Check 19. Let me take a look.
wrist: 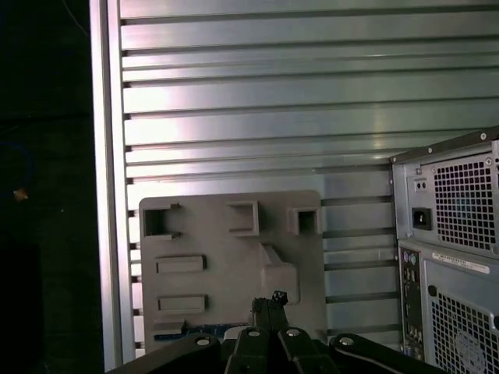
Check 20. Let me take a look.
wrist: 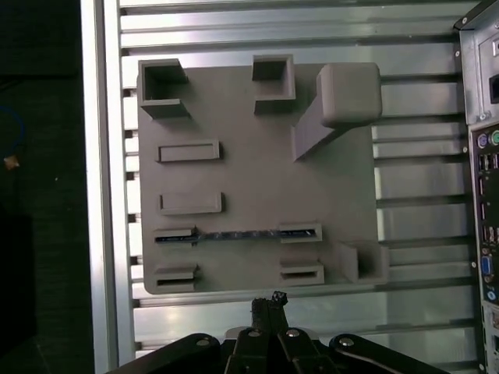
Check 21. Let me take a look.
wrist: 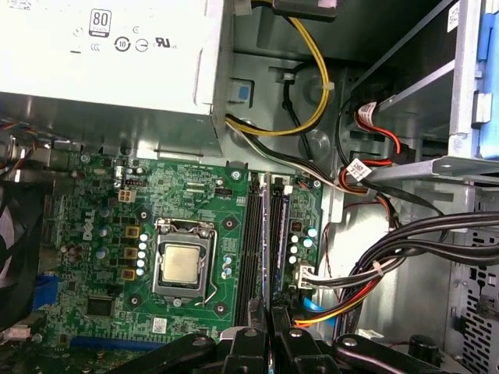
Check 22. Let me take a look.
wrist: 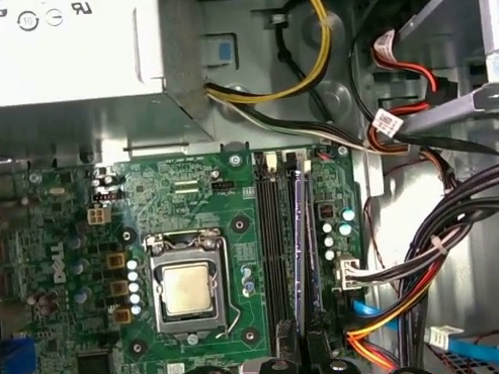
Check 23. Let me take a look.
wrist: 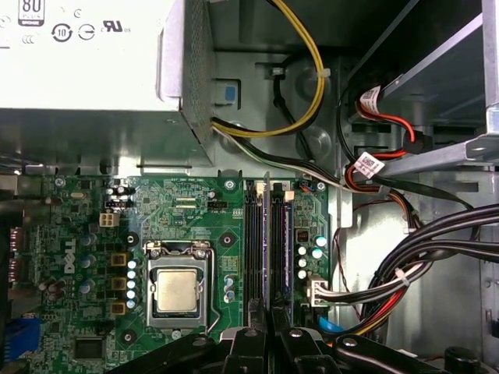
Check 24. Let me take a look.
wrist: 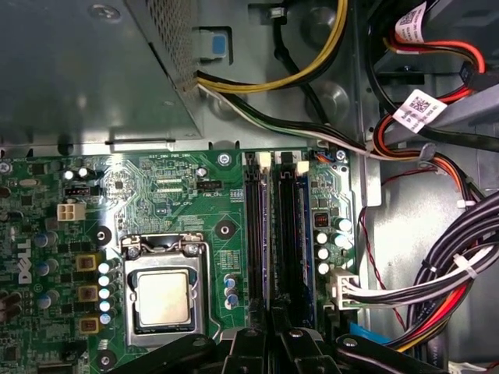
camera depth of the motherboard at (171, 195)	19.0 cm.
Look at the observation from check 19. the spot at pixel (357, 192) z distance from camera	38.1 cm.
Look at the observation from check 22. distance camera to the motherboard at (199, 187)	27.2 cm.
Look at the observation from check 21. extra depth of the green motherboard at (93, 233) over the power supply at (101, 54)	13.7 cm.
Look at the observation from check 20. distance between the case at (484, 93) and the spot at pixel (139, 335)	39.0 cm.
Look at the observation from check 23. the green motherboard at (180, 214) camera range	24.3 cm.
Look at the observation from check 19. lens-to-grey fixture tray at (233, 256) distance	36.9 cm.
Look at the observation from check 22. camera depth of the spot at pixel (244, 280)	27.0 cm.
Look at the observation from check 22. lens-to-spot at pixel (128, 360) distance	27.3 cm.
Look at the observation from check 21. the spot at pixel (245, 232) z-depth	26.8 cm.
